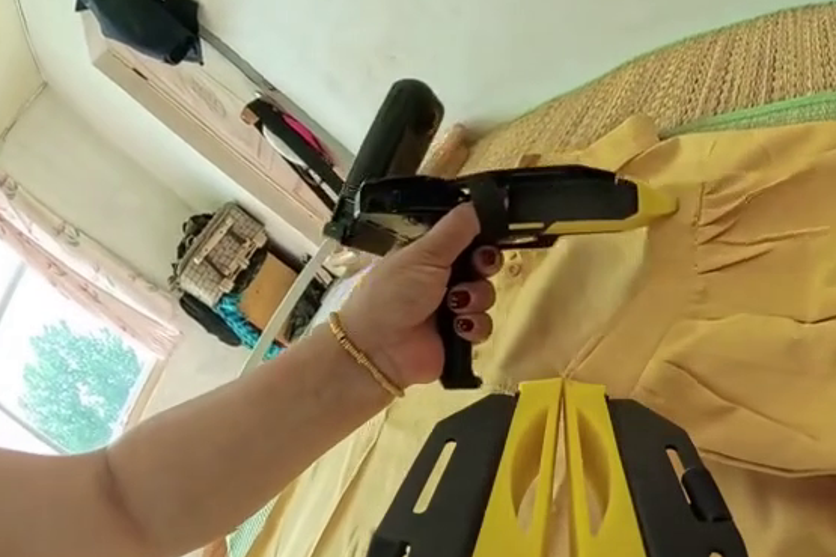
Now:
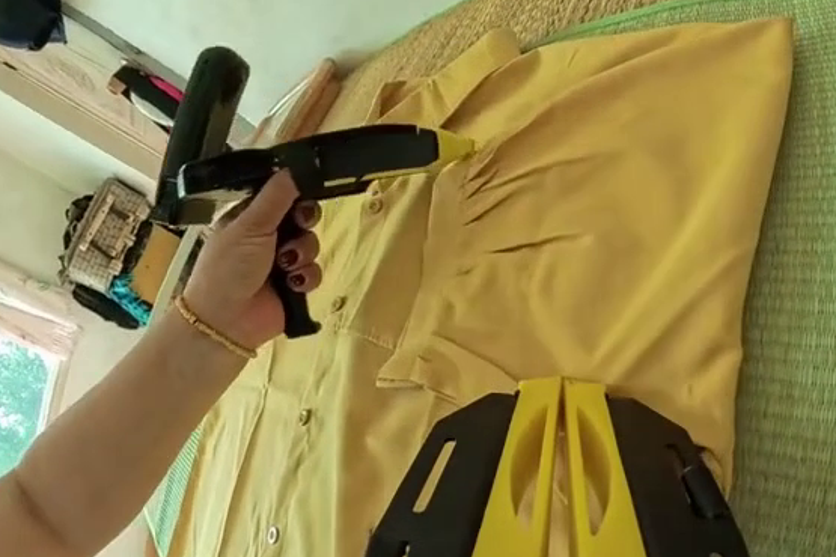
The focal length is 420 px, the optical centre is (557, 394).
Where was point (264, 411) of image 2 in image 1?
[377, 444]
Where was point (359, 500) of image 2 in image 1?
hidden
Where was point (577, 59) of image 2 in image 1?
[716, 151]
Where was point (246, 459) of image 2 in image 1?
[350, 489]
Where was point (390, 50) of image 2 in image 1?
[520, 122]
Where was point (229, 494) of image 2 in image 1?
[325, 518]
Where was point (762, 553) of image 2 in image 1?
out of view
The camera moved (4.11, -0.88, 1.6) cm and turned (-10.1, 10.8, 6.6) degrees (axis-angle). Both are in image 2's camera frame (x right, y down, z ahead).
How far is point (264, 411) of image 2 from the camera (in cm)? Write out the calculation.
Same point in image 1: (377, 444)
Lens distortion: too large to triangulate
Depth ≈ 42.2 cm
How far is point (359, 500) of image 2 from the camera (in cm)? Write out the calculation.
Same point in image 1: hidden, so can't triangulate
Depth ≈ 28.3 cm
